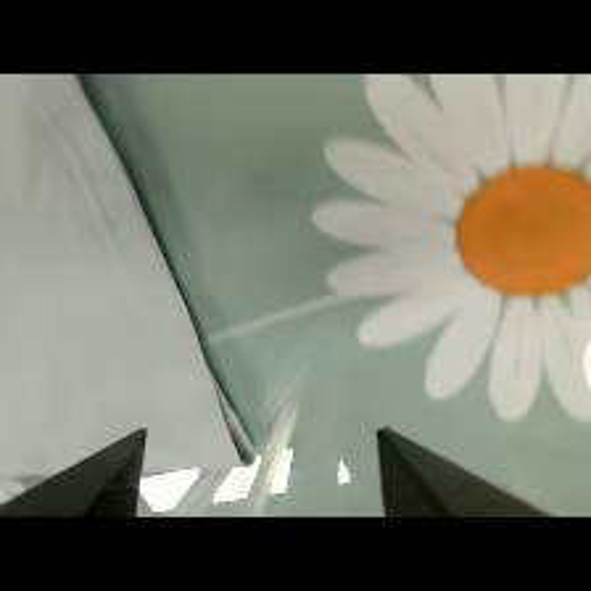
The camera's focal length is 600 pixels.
Q1. Check which of the point at column 410, row 412 and the point at column 415, row 122 is farther from the camera. Reply in plain English.
A1. The point at column 410, row 412 is further away.

Q2. I'm wondering how far the point at column 492, row 159 is from the point at column 415, row 122. Give it in mm. Reply in plain English.
A2. Straight line: 24 millimeters.

Q3. the point at column 188, row 441 vs the point at column 492, row 159, which is further away
Reply in plain English.
A3. I'd go with the point at column 188, row 441.

Q4. How far from the point at column 410, row 412 is the point at column 455, row 117 in mm? Reply in plain English.
A4. Roughly 107 millimeters.

Q5. Range to the point at column 539, row 325 in mm? Reply in plain English.
A5. Roughly 191 millimeters.

